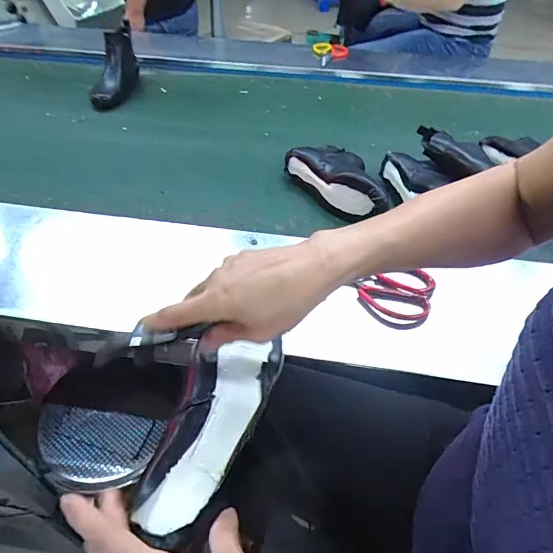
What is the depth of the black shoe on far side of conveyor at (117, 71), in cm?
109.8
